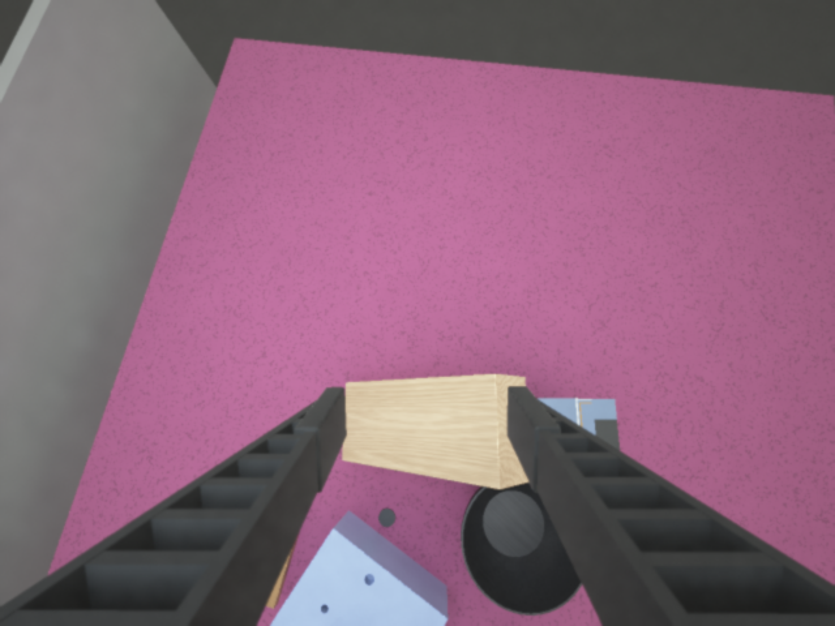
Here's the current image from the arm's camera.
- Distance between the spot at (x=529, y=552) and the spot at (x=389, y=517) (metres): 0.14
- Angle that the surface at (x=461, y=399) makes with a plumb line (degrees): 48
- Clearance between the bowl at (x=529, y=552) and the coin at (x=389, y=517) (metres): 0.08
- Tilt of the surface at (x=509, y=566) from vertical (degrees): 41
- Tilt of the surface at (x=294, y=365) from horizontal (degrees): 0
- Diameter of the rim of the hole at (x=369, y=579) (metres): 0.01
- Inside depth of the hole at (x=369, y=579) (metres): 0.01
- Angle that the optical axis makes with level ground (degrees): 76
